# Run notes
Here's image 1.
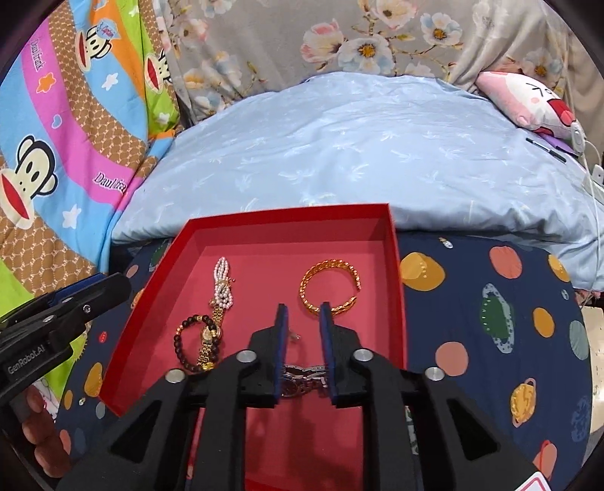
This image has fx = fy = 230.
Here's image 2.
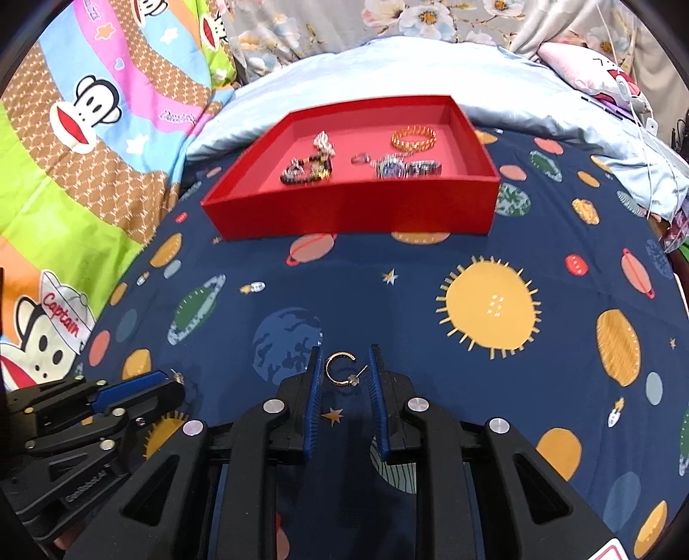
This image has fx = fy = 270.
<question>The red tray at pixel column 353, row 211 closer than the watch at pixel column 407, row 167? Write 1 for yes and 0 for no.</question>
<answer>1</answer>
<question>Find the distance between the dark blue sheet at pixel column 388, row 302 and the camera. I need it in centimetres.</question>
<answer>16.7 cm</answer>
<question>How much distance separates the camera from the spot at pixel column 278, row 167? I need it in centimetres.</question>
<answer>31.6 cm</answer>
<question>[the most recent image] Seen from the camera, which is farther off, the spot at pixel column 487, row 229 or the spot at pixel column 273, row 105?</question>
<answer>the spot at pixel column 273, row 105</answer>
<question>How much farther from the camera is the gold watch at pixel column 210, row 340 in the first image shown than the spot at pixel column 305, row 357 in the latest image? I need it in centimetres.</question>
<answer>3.8 cm</answer>
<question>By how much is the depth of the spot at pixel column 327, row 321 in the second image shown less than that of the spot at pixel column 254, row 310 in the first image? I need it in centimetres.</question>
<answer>5.1 cm</answer>
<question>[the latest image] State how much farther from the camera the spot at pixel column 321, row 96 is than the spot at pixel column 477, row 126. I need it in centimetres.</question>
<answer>9.9 cm</answer>
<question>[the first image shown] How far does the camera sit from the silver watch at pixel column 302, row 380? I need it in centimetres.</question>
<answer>15.3 cm</answer>
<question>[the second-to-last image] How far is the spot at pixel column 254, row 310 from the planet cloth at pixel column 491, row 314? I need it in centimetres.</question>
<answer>22.8 cm</answer>
